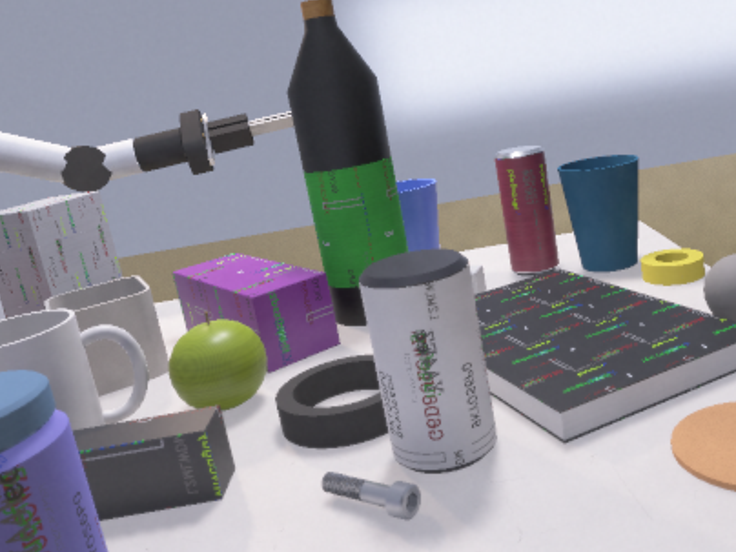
nearest pick (the bin at [124, 316], the surface at [498, 547]): the surface at [498, 547]
nearest pick (the can at [527, 210], the surface at [731, 290]): the surface at [731, 290]
nearest pick (the surface at [372, 410], the surface at [507, 500]): the surface at [507, 500]
nearest pick (the surface at [367, 494], the surface at [379, 432]): the surface at [367, 494]
depth to the surface at [44, 392]: 0.303 m
the bin at [124, 316] to the can at [527, 210] straight line: 0.402 m
3D dist the surface at [44, 392] to the surface at [367, 494]: 0.184 m
